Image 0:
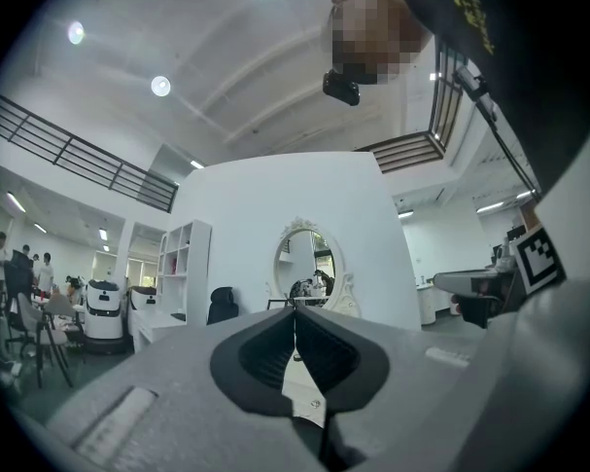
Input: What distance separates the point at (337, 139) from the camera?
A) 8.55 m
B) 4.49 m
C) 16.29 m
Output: B
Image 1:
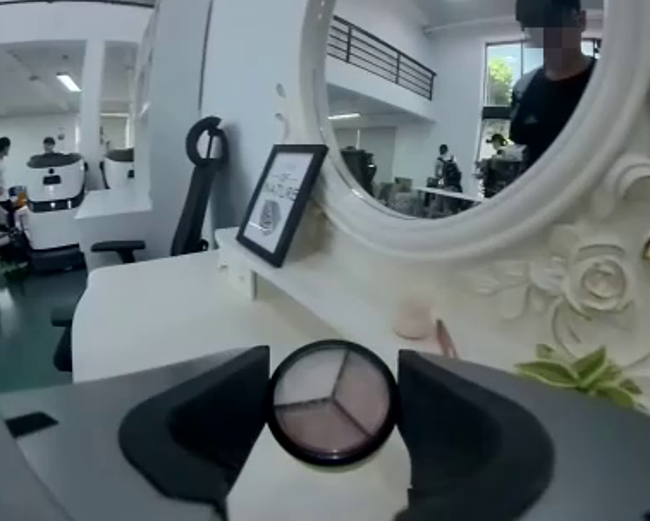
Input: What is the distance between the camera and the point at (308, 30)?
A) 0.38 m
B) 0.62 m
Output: A
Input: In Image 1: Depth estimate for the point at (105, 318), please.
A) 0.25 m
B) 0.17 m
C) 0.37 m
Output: C
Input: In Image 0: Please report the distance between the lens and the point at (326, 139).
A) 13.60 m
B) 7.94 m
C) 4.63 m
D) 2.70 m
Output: C
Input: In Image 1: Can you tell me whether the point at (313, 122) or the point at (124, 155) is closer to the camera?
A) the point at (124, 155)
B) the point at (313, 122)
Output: B
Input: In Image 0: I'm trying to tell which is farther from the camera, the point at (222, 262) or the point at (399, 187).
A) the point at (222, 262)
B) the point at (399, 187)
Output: B
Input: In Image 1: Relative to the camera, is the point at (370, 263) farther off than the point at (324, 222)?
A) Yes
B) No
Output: B
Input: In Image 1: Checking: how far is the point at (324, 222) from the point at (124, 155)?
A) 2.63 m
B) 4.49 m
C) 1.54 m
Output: A
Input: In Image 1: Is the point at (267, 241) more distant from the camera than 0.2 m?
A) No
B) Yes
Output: B
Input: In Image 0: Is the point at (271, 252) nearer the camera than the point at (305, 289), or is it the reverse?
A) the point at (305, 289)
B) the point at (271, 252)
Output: A
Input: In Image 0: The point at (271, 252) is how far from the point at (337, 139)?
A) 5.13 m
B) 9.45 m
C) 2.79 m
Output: A
